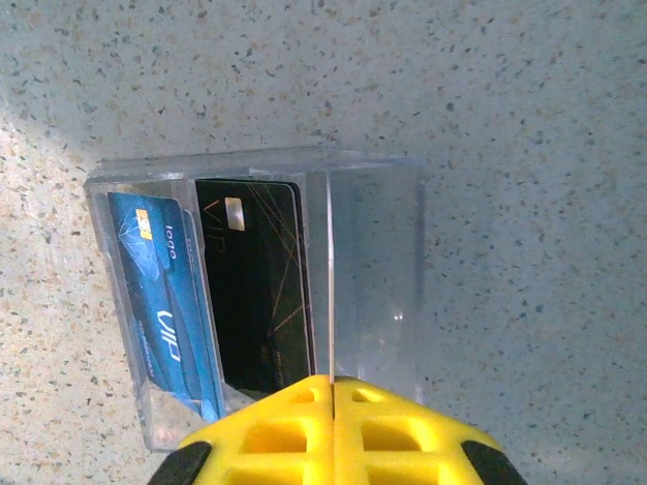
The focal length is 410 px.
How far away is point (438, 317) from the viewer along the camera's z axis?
19.7 cm

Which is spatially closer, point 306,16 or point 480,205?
point 306,16

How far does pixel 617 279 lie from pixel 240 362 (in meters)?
0.19

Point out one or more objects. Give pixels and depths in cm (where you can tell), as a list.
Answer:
- black card (259, 305): 13.9 cm
- clear divided box (373, 263)
- blue card (162, 305): 15.1 cm

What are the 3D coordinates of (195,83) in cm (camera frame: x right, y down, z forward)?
(-5.0, -6.2, 15.9)

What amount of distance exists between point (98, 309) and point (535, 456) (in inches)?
9.66

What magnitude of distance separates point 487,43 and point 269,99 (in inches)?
3.62

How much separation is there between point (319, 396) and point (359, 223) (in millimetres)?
109

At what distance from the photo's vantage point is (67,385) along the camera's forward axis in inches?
7.47

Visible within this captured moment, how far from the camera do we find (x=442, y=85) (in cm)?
16.7

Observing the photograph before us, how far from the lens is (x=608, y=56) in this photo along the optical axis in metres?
0.17

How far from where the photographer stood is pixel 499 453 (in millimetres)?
59

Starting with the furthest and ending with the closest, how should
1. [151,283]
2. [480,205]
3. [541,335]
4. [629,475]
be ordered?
[629,475] → [541,335] → [480,205] → [151,283]

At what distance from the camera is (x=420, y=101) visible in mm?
168

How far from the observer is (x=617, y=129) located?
0.18 meters

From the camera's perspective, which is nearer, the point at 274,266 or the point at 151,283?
the point at 274,266

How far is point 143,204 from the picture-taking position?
14.1 centimetres

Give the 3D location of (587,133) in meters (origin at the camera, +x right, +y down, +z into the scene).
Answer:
(0.118, -0.048, 0.178)
